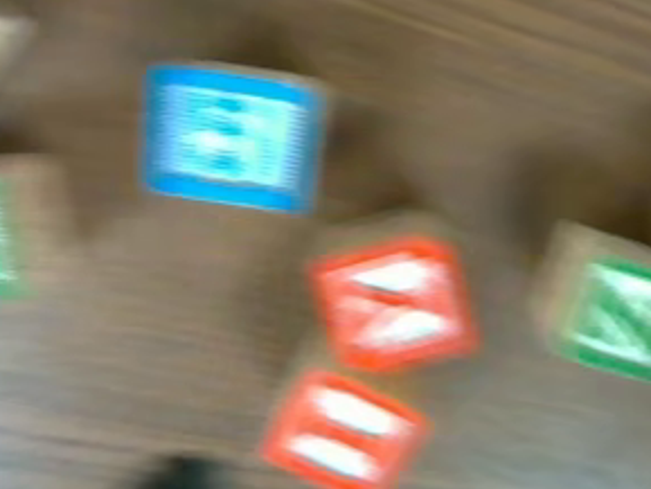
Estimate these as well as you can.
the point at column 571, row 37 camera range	190 mm
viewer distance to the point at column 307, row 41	198 mm
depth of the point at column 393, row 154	204 mm
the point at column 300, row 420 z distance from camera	196 mm
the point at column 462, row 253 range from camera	210 mm
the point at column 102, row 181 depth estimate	215 mm
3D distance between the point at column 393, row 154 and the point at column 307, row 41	38 mm
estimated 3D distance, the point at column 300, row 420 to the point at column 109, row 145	90 mm
